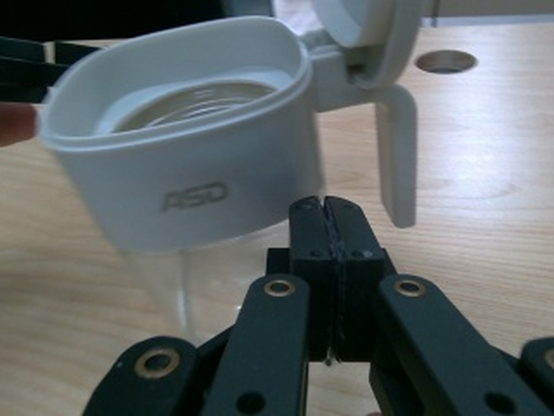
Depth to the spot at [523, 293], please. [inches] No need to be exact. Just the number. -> 6
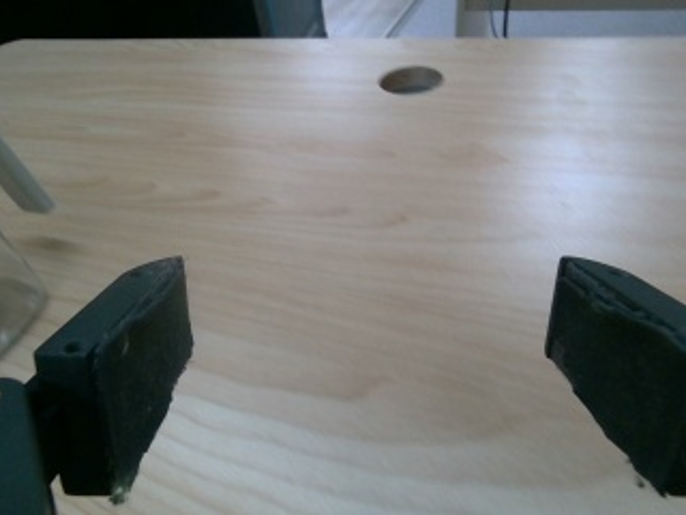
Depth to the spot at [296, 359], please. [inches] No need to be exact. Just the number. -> 8
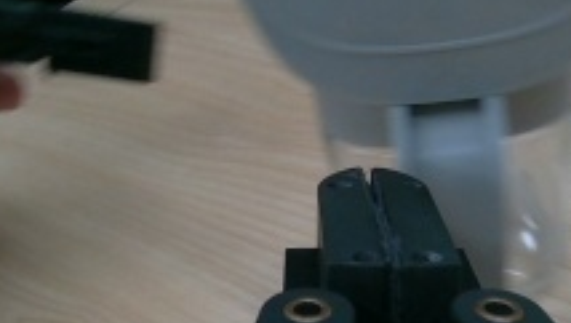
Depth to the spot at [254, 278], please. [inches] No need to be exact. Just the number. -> 9
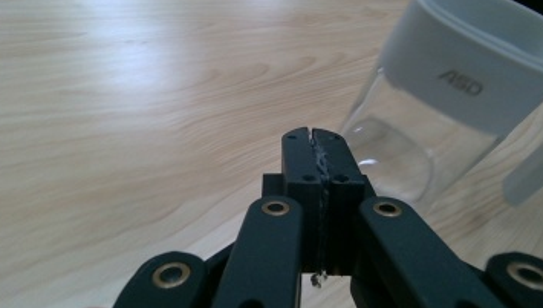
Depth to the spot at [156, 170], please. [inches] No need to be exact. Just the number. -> 7
